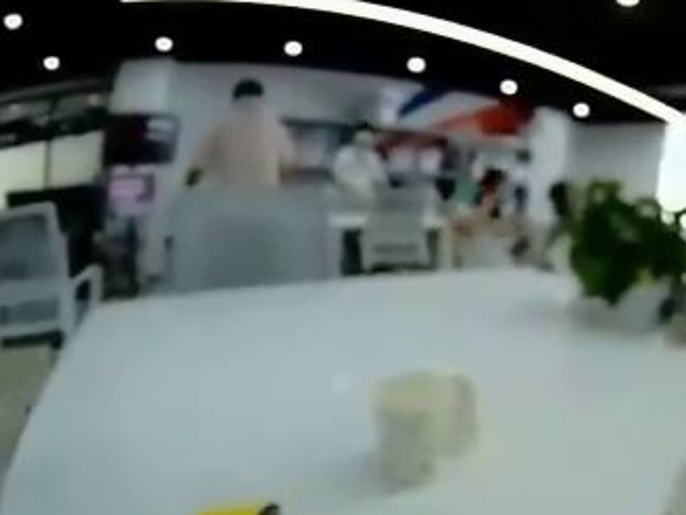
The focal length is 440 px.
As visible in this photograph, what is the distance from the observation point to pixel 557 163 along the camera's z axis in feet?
20.29

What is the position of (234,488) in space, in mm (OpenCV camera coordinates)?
(-113, 194, 356)

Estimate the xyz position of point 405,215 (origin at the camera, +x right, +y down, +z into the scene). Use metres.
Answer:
(0.441, -0.296, 3.170)

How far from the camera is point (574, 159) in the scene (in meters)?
6.22

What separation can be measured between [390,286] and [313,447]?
29.51 inches

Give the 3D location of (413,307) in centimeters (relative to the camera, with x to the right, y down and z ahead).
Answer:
(15.1, 10.6, 93.2)

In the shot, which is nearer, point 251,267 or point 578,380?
point 578,380

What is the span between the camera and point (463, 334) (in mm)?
753

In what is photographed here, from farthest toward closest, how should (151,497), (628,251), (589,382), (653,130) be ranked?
1. (653,130)
2. (628,251)
3. (589,382)
4. (151,497)

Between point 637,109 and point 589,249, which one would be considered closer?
point 589,249

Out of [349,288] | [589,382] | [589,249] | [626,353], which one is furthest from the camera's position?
[349,288]

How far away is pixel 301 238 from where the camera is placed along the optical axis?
119.6 centimetres

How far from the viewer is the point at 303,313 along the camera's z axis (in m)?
0.90

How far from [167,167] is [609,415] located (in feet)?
10.95

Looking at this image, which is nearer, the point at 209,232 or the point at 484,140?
the point at 209,232

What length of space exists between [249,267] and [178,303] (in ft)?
0.72

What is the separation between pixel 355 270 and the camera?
314.2 centimetres

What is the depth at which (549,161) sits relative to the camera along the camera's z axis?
20.159 feet

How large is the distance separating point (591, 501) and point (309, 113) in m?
5.46

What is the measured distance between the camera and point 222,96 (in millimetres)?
4990

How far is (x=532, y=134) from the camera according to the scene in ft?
19.94

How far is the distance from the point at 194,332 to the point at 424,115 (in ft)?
17.97

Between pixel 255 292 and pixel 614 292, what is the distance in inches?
32.13
